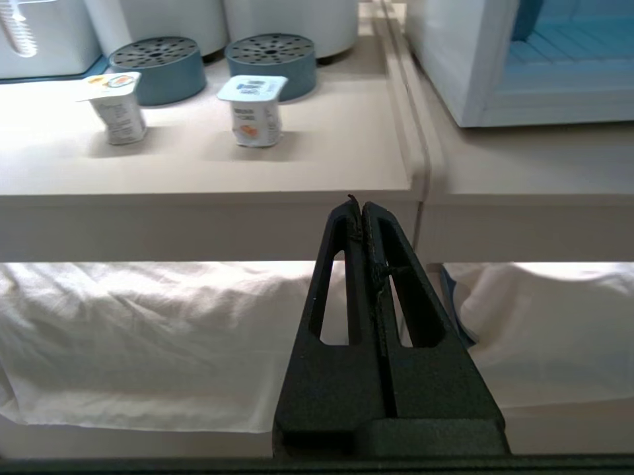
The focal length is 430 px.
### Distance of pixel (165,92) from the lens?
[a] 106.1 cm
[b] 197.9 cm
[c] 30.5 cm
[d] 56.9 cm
[d]

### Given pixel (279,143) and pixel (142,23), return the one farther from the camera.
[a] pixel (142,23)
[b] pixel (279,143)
[a]

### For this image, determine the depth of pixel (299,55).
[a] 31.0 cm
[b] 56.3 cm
[b]

